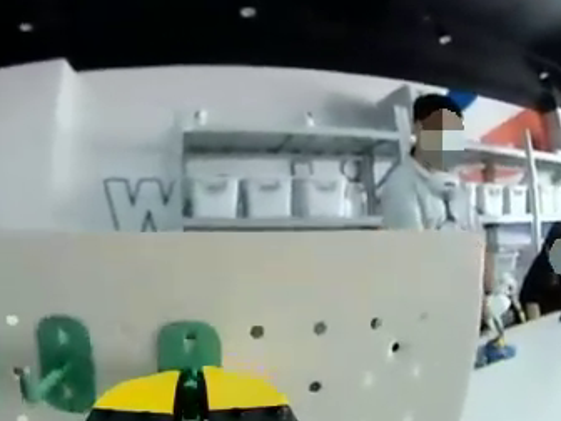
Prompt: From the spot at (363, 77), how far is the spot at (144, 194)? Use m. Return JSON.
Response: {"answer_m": 2.12}

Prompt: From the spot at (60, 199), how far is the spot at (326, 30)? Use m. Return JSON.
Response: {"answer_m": 2.38}

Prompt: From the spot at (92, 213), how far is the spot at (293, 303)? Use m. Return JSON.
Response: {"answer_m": 2.68}

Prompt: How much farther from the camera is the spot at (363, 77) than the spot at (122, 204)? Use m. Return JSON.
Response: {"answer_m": 0.49}

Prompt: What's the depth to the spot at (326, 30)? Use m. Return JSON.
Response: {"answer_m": 2.44}

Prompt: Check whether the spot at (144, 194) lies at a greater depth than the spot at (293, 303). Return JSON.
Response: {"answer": true}

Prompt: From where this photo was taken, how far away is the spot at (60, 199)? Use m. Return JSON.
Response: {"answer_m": 2.24}

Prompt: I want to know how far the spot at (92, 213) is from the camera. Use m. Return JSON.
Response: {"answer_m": 2.42}

